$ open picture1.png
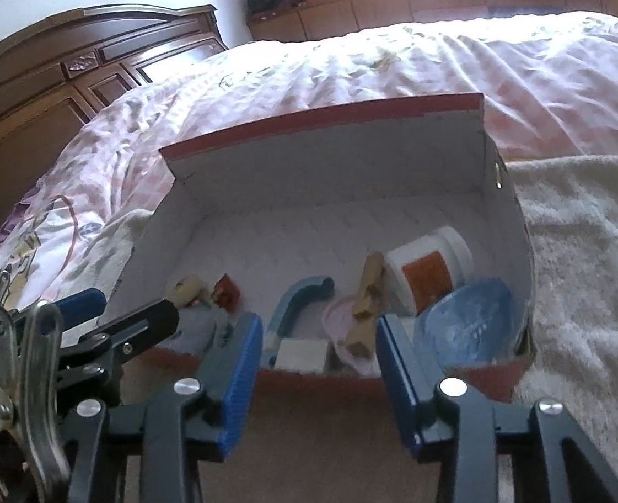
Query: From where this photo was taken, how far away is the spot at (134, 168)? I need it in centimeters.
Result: Close to 58.0 cm.
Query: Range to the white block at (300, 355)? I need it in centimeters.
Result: Its depth is about 17.9 cm.
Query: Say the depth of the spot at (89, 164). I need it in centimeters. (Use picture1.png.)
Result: Depth: 54.5 cm.
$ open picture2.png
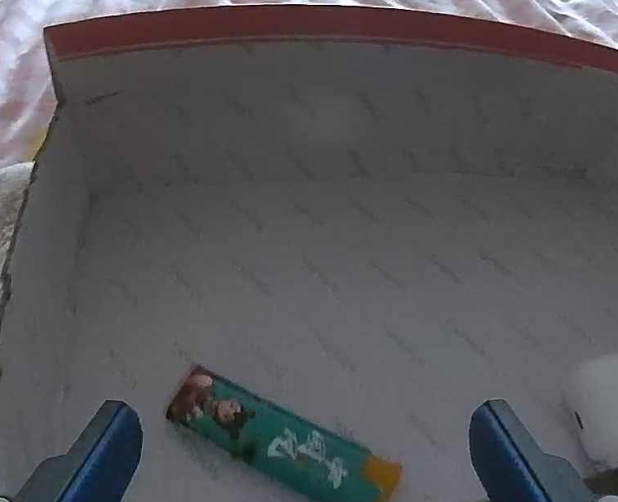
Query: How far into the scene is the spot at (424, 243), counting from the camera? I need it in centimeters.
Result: It's 22.2 cm away.
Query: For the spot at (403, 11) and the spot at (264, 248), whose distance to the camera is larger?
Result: The spot at (264, 248), it's more distant.
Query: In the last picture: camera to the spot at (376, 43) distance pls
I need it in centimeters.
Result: Roughly 18.8 cm from the viewpoint.
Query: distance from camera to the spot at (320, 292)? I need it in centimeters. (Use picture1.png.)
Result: 22.2 cm or so.
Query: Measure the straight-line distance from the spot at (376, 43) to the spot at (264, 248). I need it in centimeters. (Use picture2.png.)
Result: That's roughly 9.8 cm.
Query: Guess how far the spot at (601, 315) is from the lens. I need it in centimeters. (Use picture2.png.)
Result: That's 20.4 cm.
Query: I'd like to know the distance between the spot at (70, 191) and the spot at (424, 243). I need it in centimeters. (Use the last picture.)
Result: It comes to 15.7 cm.
